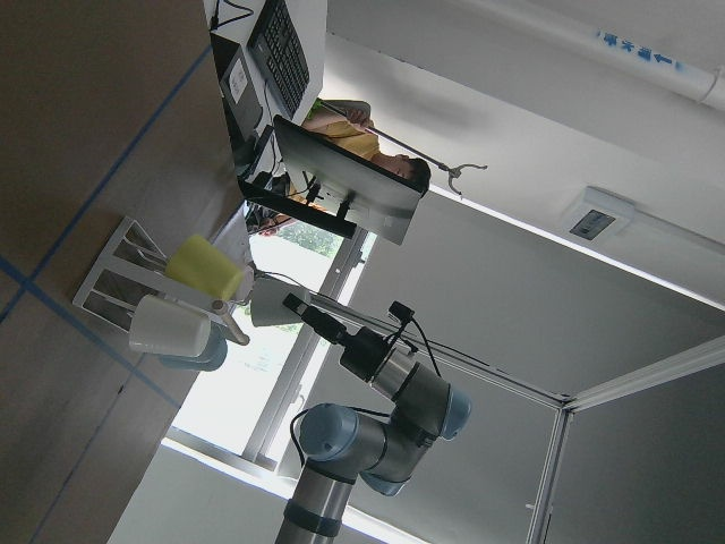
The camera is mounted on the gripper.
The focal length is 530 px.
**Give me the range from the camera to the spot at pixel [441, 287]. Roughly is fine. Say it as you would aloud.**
two hundred seventy-nine centimetres

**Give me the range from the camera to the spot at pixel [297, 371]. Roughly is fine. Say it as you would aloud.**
two hundred seventy-four centimetres

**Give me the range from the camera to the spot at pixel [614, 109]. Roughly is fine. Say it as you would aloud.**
two hundred twenty-five centimetres

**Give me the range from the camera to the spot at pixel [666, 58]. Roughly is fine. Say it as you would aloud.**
two hundred twenty-four centimetres

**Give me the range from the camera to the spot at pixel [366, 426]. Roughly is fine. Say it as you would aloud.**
seventy-three centimetres

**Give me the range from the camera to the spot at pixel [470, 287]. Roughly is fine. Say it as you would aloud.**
two hundred seventy-nine centimetres

